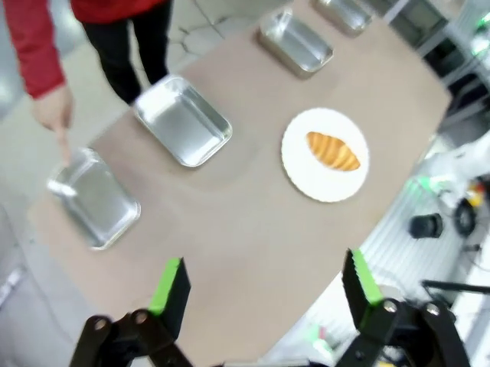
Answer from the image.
Would the croissant located at [331, 151] go between two walls 0.09 metres apart? Yes
What's the z-distance of the croissant located at [331, 151] from the camera, in metres? 0.595
Can you estimate how far the tray located at [102, 210] is from the croissant located at [331, 151], in metres? 0.507
